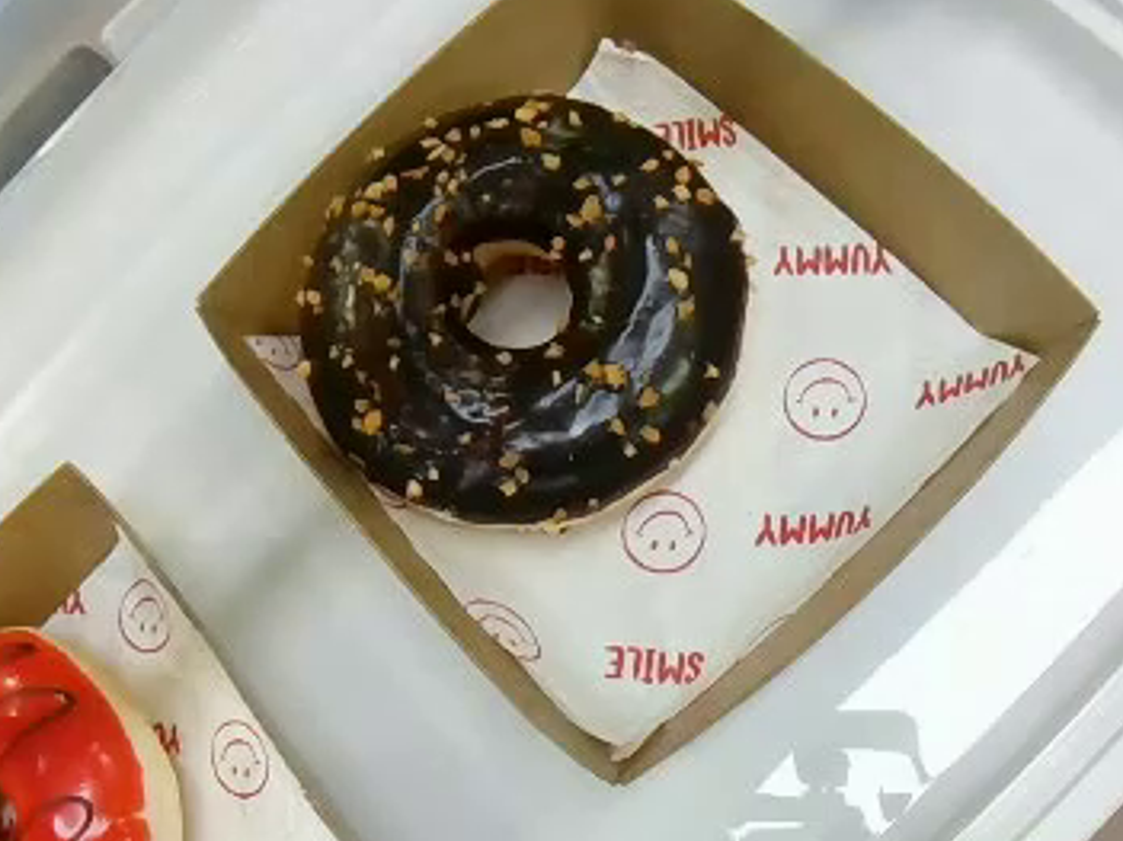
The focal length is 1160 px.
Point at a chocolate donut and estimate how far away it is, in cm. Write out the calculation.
Location: (484, 433)
Edges: (302, 310), (743, 310)
Span in the image = 743 - 302 = 441 px
Actual span: about 9.0 cm
Depth = focal length * actual span / span in the image = 1160 * 9.0 / 441 = 23.7 cm
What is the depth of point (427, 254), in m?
0.23
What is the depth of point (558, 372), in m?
0.22
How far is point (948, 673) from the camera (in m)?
0.23
